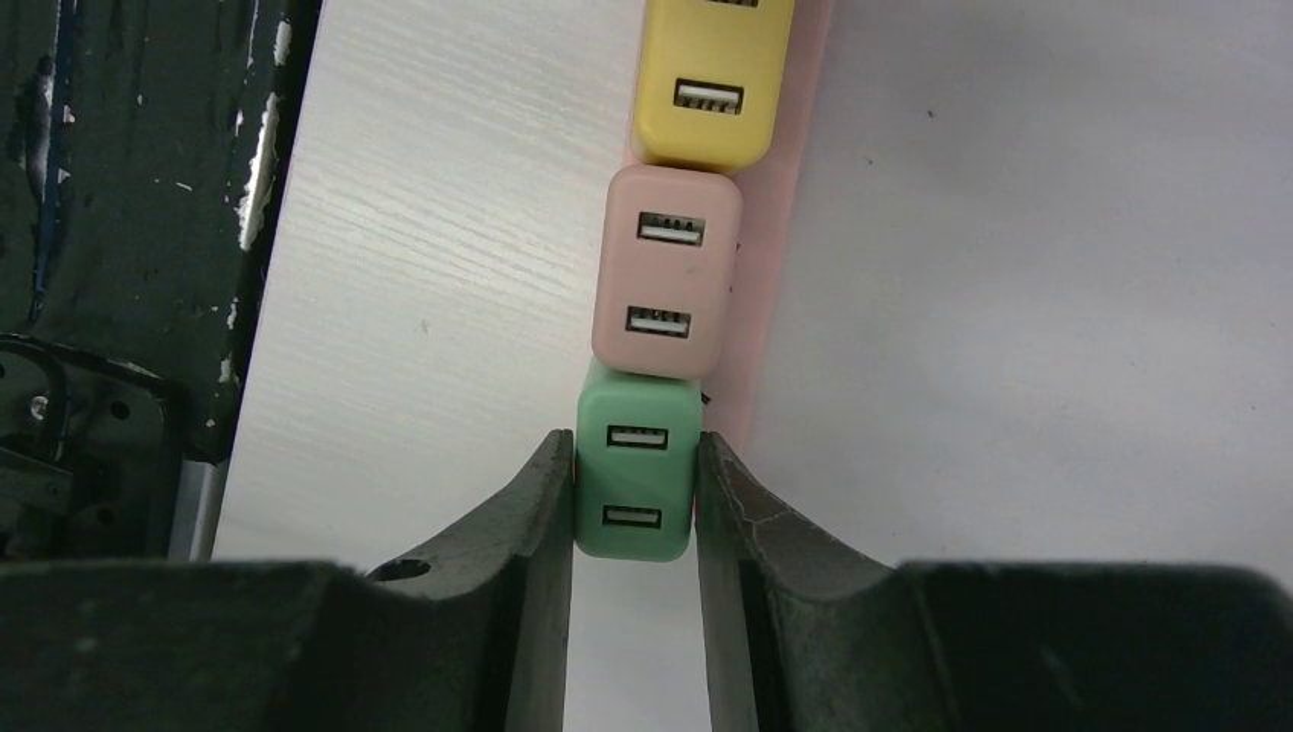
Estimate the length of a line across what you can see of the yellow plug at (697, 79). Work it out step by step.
Physical size ~ 2.5 cm
Edges: (638, 72), (779, 89)
Size in the image = sqrt((779 - 638)**2 + (89 - 72)**2) = 142 px
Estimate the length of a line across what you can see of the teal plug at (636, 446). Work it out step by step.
Physical size ~ 4.0 cm
Edges: (625, 559), (643, 377)
Size in the image = sqrt((643 - 625)**2 + (559 - 377)**2) = 183 px
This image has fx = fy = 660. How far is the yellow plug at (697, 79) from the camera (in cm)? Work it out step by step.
Depth = focal length * physical size / size in the image = 660 * 2.5 / 142 = 11.6 cm
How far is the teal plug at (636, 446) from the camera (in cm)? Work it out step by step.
Depth = focal length * physical size / size in the image = 660 * 4.0 / 183 = 14.4 cm
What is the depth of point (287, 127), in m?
0.193
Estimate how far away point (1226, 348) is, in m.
0.198
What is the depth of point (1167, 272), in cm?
19.3
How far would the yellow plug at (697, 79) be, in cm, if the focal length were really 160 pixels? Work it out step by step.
Depth = focal length * physical size / size in the image = 160 * 2.5 / 142 = 2.8 cm
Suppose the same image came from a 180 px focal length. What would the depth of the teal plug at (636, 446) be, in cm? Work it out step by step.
Depth = focal length * physical size / size in the image = 180 * 4.0 / 183 = 3.9 cm
